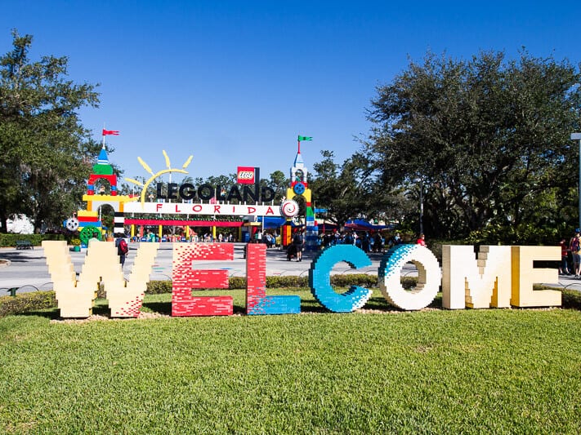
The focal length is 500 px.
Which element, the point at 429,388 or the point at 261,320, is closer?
the point at 429,388

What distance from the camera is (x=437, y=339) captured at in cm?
828

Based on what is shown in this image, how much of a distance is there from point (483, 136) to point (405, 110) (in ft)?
19.3

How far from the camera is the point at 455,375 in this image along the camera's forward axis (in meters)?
6.37

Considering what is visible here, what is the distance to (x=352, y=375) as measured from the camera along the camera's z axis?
631cm

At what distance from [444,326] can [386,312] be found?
188 centimetres

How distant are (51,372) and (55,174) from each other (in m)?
29.6

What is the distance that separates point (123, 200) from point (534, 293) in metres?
30.7

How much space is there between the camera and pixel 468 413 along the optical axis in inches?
204

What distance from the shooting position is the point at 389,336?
332 inches

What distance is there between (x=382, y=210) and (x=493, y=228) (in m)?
33.4

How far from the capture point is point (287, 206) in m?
35.5

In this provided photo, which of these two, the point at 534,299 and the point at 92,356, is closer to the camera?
the point at 92,356

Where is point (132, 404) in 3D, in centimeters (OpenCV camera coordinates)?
(-168, 200, 535)

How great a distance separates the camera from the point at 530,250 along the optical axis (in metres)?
11.6

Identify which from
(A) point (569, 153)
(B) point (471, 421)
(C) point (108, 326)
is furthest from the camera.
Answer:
(A) point (569, 153)

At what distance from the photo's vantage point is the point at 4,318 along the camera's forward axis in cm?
1006

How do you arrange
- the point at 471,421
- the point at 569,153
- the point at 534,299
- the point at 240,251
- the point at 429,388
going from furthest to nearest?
the point at 240,251 > the point at 569,153 > the point at 534,299 > the point at 429,388 > the point at 471,421

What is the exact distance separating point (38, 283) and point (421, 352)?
44.5ft

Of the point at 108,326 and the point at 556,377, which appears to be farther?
the point at 108,326

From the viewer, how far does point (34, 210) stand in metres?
50.9

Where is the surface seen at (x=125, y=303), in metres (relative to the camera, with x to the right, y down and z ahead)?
(-3.32, 1.73, 10.09)

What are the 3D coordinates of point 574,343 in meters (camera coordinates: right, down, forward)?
(4.62, 2.05, 8.13)
